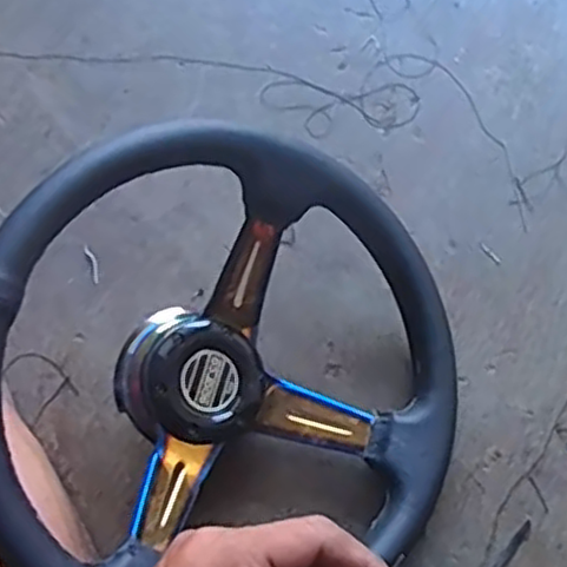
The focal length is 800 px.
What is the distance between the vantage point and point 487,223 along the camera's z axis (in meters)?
0.66

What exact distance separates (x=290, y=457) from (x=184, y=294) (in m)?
0.16

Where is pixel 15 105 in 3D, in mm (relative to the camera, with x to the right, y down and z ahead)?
(-243, -162, 743)

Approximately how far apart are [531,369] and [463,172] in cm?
17.6

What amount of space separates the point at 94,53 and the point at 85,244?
194 millimetres

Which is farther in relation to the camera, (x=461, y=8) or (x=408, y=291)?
(x=461, y=8)

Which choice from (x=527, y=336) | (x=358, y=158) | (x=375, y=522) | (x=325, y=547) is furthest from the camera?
(x=358, y=158)

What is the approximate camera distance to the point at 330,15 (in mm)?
737

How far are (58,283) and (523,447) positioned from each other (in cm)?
39.6

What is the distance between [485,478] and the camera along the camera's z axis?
1.928 ft

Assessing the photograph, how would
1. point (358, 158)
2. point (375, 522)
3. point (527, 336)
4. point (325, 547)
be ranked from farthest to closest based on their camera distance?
point (358, 158), point (527, 336), point (375, 522), point (325, 547)

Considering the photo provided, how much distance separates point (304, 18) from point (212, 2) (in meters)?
0.09

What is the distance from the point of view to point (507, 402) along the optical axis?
0.61 m

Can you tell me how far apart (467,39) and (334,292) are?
0.27m

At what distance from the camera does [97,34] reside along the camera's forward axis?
0.76 metres

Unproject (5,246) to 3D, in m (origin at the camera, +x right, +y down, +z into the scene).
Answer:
(-0.160, -0.021, 0.469)

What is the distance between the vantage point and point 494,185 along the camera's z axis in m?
0.67

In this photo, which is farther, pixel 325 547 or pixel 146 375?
pixel 146 375

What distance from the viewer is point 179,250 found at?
683 millimetres

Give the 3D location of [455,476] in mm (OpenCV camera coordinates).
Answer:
(128, 143, 590)

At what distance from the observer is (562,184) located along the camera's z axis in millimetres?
658

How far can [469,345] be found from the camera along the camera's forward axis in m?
0.62

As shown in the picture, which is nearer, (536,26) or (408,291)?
(408,291)
